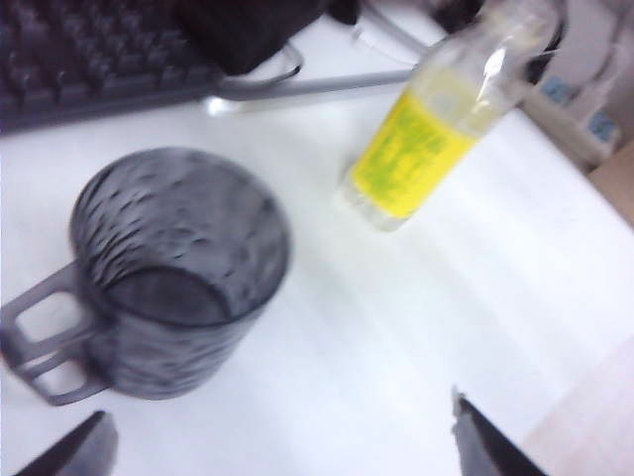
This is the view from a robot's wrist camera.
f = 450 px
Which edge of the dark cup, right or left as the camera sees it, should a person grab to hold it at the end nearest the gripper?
Right.
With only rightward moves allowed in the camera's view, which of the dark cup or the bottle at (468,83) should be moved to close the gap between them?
The dark cup.
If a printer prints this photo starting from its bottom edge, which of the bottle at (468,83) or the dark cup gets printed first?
The dark cup.
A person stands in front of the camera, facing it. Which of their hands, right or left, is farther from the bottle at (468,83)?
Right.
